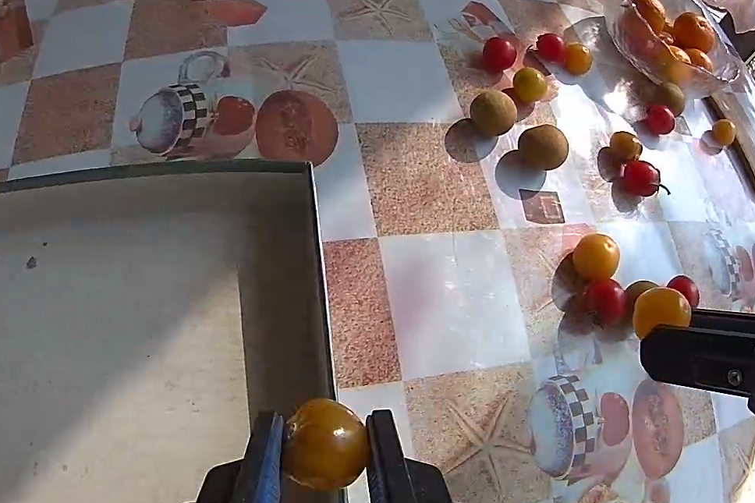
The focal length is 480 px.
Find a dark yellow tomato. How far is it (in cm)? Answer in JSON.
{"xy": [325, 444], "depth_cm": 10.9}
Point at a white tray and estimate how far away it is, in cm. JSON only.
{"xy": [72, 315], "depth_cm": 19.1}
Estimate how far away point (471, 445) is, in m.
0.19
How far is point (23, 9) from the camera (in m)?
0.25
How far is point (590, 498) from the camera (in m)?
0.19
